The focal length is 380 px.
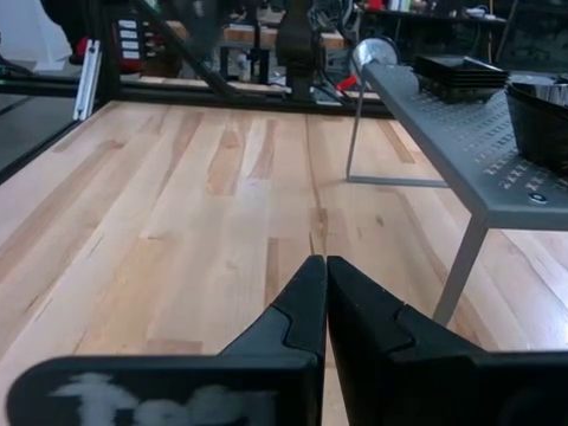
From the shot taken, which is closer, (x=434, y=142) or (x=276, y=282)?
(x=434, y=142)

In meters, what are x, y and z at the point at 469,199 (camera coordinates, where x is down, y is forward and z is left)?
(-0.007, 0.196, -0.097)

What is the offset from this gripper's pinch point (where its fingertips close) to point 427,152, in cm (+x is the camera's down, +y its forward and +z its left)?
(-5.9, 14.6, -8.3)

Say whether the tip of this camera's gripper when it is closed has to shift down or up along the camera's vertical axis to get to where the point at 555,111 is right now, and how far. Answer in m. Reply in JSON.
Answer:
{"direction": "up", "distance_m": 0.070}

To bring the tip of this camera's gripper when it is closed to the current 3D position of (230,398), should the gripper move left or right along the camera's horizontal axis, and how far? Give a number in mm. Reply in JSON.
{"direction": "left", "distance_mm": 18}

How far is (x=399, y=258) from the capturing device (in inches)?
15.23

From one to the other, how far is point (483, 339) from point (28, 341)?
0.346m

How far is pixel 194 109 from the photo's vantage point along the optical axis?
732mm

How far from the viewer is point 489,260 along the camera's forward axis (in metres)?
0.393

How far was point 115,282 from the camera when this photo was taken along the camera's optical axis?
0.334m

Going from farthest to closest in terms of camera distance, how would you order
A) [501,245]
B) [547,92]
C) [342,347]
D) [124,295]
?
[501,245]
[124,295]
[547,92]
[342,347]

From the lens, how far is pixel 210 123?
67.7 centimetres

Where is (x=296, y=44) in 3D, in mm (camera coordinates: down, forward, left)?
(-297, 672, -22)

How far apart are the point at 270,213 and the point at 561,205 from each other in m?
0.302

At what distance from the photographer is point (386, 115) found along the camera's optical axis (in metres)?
0.761

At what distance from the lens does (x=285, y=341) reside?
0.202 feet

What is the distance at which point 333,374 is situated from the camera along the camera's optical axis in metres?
0.267

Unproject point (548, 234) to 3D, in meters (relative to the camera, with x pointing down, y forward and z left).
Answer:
(0.026, 0.443, -0.315)

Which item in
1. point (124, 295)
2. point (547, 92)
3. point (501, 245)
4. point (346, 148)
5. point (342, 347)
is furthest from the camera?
point (346, 148)

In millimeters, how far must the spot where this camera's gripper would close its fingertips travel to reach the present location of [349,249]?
293

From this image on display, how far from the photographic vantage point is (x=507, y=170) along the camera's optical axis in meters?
0.213

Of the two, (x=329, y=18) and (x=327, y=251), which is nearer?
(x=327, y=251)

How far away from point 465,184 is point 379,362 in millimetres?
166

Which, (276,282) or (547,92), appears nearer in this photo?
(547,92)

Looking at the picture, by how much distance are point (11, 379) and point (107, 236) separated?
0.160 m

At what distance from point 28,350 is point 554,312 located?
0.426 meters

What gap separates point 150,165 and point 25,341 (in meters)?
0.293
